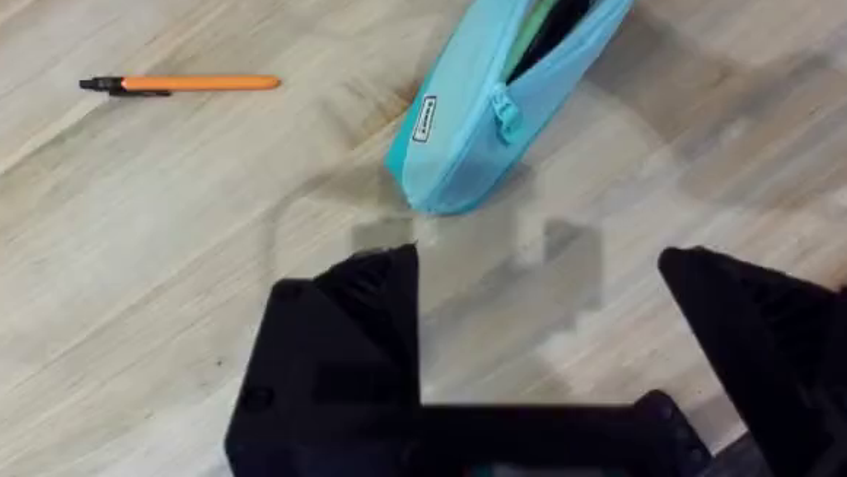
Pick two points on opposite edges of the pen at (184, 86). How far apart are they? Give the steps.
True size ≈ 14.5 cm
Endpoints: (80, 86), (277, 86)
Size in pixels = 277 - 80 = 197 px
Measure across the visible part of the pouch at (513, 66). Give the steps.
True size ≈ 8.5 cm
Endpoints: (456, 29), (564, 99)
Size in pixels = √((564 - 456)² + (99 - 29)²) = 129 px
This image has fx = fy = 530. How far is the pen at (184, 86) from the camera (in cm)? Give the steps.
Depth = focal length × true size / size in pixels = 530 × 14.5 / 197 = 39.0 cm
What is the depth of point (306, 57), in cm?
40.4
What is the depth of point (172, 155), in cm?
40.2
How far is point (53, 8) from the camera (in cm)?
39.9
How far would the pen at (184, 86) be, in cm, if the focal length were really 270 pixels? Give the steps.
Depth = focal length × true size / size in pixels = 270 × 14.5 / 197 = 19.9 cm
